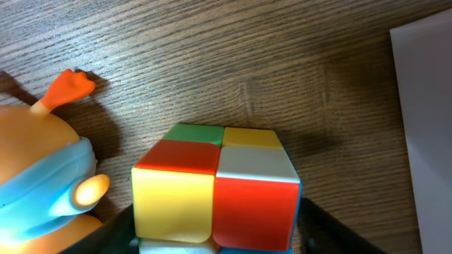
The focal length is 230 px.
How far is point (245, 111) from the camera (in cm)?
11.2
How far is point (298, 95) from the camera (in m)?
0.109
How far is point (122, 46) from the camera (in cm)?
10.4
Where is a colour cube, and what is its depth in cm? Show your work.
Location: (217, 183)
Edge pixels: (132, 188), (300, 190)
Apparent span = √((300 − 132)² + (190 − 188)²) = 168 px
Physical span ≈ 4.9 cm
Depth = focal length × physical span ÷ apparent span = 230 × 4.9 ÷ 168 = 6.7 cm
